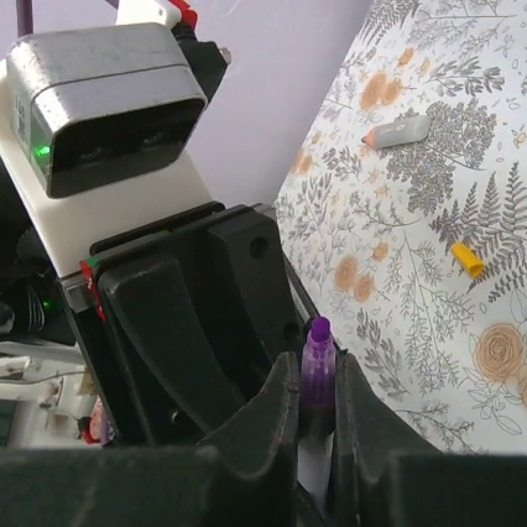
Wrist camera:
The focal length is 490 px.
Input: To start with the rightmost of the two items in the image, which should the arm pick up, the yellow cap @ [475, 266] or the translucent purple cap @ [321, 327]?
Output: The yellow cap
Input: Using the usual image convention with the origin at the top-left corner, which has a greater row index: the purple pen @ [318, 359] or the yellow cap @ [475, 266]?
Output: The purple pen
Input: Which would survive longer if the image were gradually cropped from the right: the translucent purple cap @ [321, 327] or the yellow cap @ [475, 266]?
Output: The translucent purple cap
